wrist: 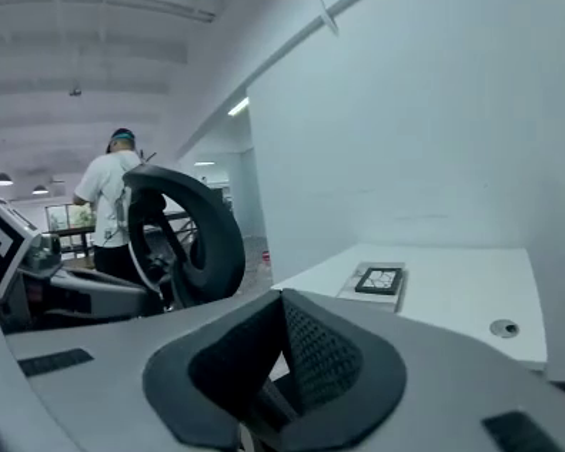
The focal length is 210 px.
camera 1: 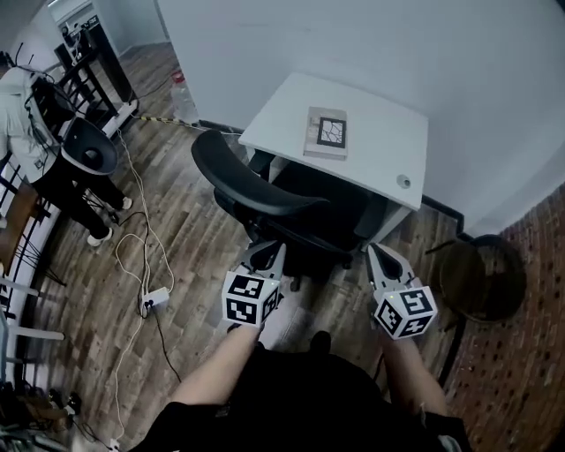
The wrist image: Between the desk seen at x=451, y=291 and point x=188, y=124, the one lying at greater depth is point x=188, y=124.
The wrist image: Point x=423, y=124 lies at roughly 0.80 metres from the camera.
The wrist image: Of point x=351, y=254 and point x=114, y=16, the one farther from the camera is point x=114, y=16.
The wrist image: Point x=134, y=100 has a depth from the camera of 3.55 metres.
